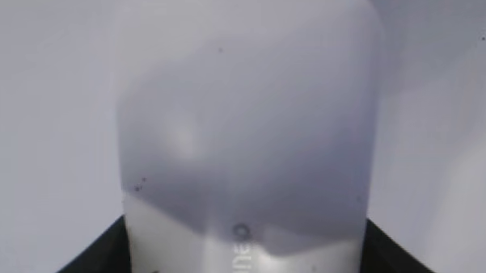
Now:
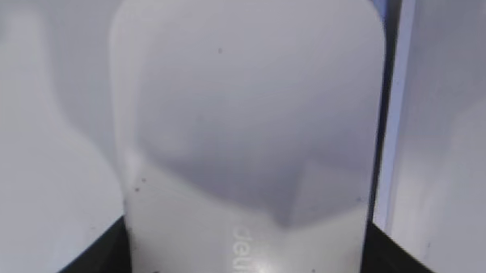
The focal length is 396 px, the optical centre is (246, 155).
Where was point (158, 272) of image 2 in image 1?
moved
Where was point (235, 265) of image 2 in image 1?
moved
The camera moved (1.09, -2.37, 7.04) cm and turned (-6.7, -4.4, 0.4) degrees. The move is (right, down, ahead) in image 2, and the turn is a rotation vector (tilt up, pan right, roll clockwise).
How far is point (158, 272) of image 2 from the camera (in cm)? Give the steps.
Match in image 1: it moved, so can't triangulate
Estimated depth ~ 10.5 cm
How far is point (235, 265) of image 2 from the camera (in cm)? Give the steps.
Match in image 1: it moved, so can't triangulate
Estimated depth ~ 10.2 cm
